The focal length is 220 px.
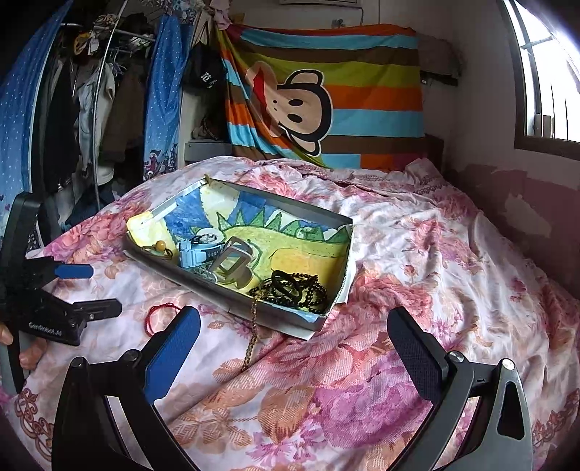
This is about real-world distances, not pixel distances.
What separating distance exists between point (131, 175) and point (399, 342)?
4.579ft

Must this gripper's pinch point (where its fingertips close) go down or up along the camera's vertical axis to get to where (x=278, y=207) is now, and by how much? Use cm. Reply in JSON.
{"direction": "up", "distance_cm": 11.4}

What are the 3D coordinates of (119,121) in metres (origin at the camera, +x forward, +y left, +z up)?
(0.697, 0.818, 0.584)

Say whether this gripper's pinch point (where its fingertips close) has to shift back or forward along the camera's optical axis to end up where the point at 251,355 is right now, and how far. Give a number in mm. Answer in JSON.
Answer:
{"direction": "forward", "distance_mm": 97}

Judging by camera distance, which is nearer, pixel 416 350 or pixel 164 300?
pixel 416 350

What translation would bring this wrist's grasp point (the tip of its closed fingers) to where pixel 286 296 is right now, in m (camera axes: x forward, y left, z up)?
(0.136, 0.007, -0.026)

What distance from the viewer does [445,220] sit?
77.1 centimetres

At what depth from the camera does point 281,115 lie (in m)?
1.364

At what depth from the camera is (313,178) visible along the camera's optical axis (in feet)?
3.473

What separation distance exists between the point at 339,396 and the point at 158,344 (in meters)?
0.159

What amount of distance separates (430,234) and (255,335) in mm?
576

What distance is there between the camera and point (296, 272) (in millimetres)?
328

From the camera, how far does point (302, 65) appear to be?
1.182 m

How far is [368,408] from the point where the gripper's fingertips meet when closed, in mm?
128

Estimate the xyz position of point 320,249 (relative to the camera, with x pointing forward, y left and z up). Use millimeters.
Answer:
(373, -49, -9)

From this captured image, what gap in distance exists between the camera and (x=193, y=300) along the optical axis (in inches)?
10.22

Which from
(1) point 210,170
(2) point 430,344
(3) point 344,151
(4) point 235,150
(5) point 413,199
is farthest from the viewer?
(3) point 344,151

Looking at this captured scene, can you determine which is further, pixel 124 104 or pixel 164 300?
pixel 124 104

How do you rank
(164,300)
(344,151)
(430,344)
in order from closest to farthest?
(430,344) < (164,300) < (344,151)

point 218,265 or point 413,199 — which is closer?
point 218,265

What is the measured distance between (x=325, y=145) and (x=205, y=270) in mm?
1444

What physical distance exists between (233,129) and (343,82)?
85.6 centimetres

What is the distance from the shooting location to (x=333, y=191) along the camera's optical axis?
0.836 m

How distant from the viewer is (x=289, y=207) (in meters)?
0.450

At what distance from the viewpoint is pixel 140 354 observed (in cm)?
6.1

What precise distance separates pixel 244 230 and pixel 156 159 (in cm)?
97.5

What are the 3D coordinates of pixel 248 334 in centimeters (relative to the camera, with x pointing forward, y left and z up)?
(24.9, 5.1, -10.8)
